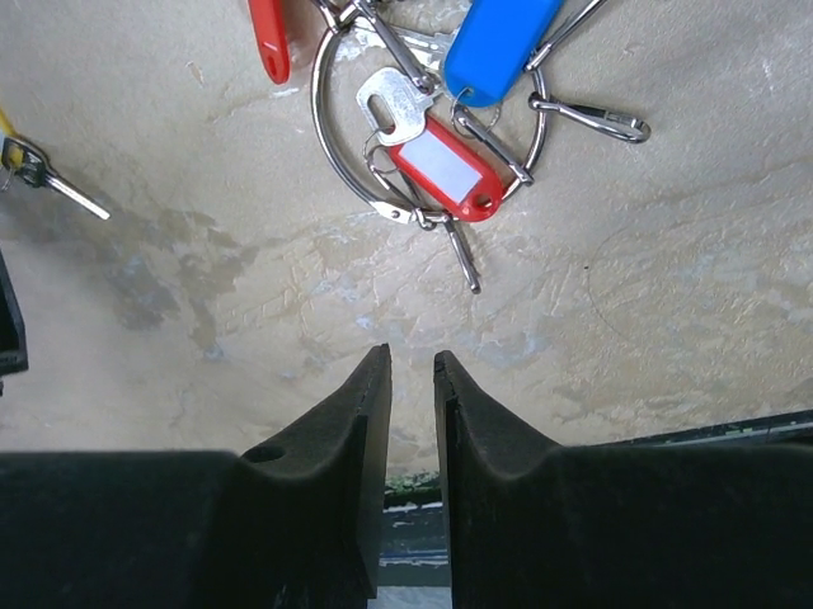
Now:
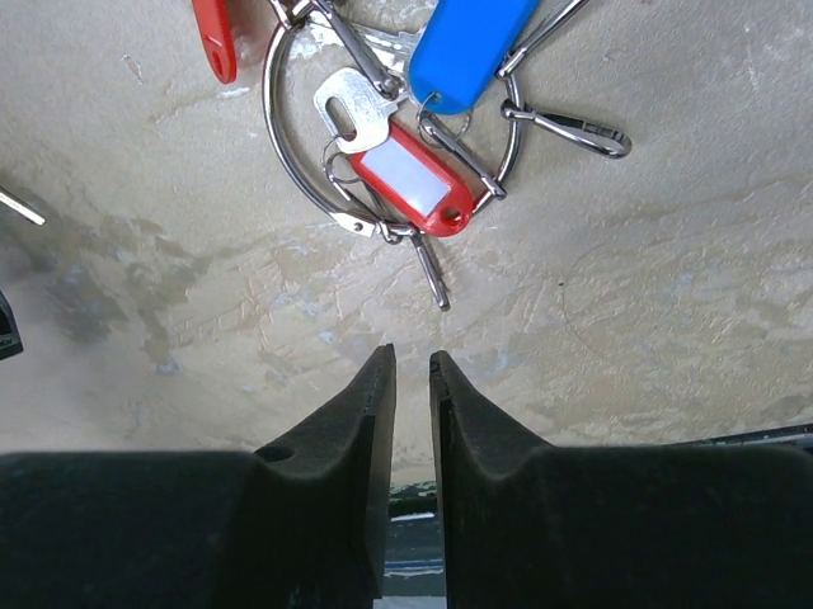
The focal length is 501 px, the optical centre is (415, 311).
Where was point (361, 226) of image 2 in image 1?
[398, 214]
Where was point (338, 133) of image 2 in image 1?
[378, 128]
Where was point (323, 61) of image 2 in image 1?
[365, 62]
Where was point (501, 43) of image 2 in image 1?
[528, 39]
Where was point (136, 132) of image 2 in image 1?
[195, 131]
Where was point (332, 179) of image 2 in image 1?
[372, 169]
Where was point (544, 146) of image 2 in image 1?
[569, 135]
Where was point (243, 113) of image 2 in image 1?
[292, 111]
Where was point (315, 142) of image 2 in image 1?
[357, 136]
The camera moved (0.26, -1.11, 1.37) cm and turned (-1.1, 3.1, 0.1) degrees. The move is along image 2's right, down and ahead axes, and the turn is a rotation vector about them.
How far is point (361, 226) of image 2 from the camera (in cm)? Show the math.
In image 1: (398, 214)
Lens distortion: small
Without the rotation = (398, 214) rotated by (1.1, -3.1, -0.1) degrees = (370, 204)
Shift in y = 204 - 226 = -22 px
Pixels from centre = 204 - 311 = -107 px
Depth = (focal length · move down - pixels from centre · move ahead) / shift = (501 · (-1.11) - (-107) · 1.37) / (-22) = (-556.11 - (-146.59)) / (-22) = -409.52 / (-22) = 18.6 cm
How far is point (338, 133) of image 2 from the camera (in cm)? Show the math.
In image 1: (378, 128)
Lens distortion: small
Without the rotation = (378, 128) rotated by (1.1, -3.1, -0.1) degrees = (350, 116)
Shift in y = 116 - 133 = -17 px
Pixels from centre = 116 - 311 = -195 px
Depth = (focal length · move down - pixels from centre · move ahead) / shift = (501 · (-1.11) - (-195) · 1.37) / (-17) = (-556.11 - (-267.15)) / (-17) = -288.96 / (-17) = 17.0 cm
